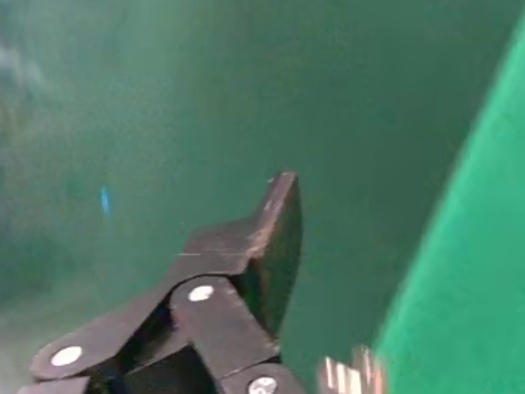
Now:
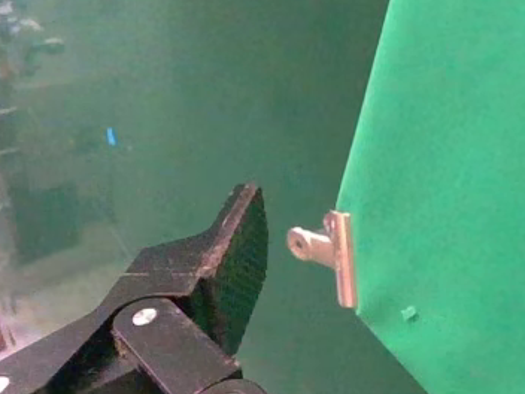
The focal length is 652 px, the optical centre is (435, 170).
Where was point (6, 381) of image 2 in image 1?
on the gripper
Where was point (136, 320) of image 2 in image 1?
on the gripper
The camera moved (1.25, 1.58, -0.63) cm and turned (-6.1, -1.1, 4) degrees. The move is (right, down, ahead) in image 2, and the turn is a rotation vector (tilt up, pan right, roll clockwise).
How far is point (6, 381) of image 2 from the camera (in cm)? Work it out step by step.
Match in image 1: it moves with the camera, so can't triangulate
Estimated depth ≈ 9.3 cm
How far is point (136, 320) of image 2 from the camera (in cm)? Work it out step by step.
Match in image 1: it moves with the camera, so can't triangulate
Estimated depth ≈ 10.4 cm
